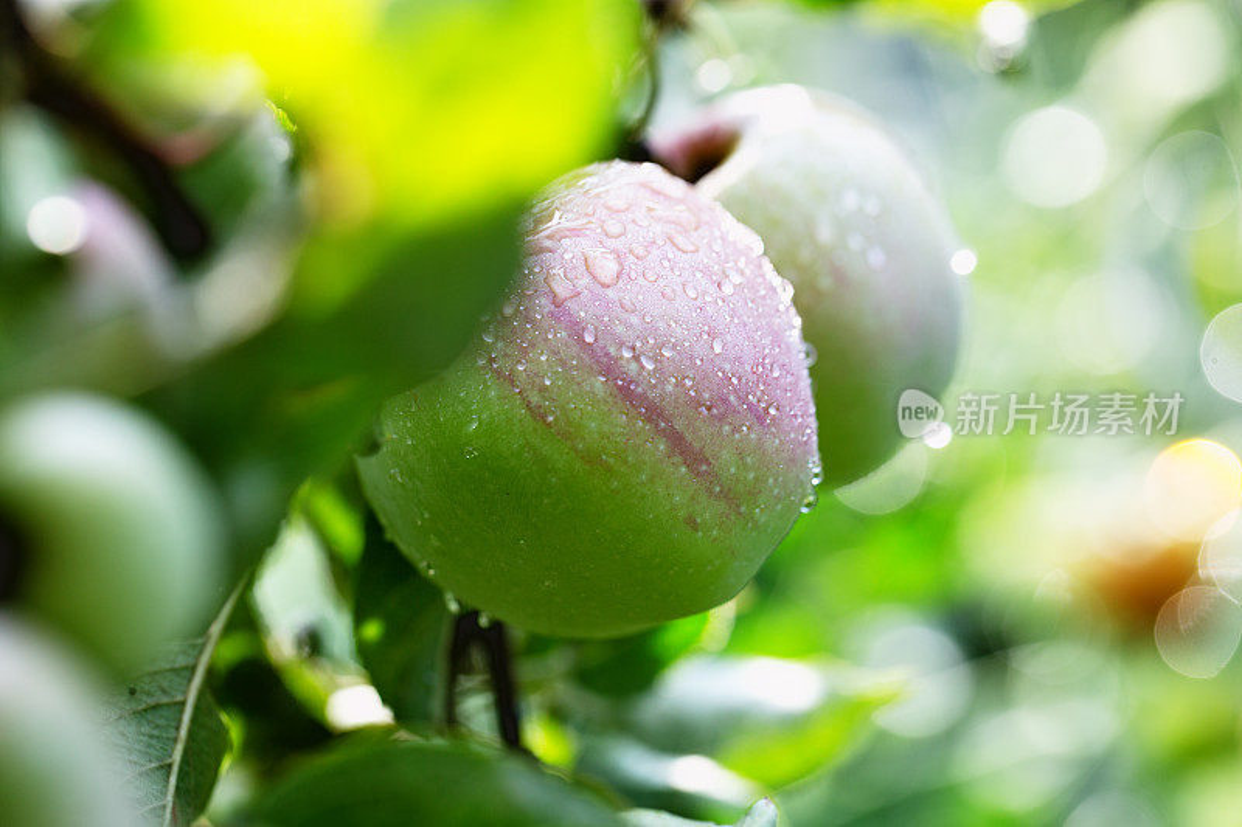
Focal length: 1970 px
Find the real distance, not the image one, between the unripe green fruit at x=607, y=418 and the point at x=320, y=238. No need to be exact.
3 inches
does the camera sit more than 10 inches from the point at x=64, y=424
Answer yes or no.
No
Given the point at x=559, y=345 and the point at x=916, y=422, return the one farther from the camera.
The point at x=916, y=422
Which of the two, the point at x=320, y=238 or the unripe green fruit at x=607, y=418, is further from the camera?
The unripe green fruit at x=607, y=418
